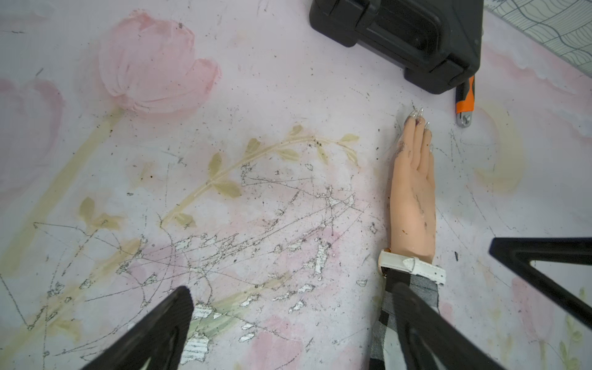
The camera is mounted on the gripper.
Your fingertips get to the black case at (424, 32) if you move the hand 17.7 cm right, 12.8 cm up and 26.7 cm forward.
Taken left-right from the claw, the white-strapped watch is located 12.6 cm right.
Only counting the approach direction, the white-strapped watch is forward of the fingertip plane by 9.5 cm.
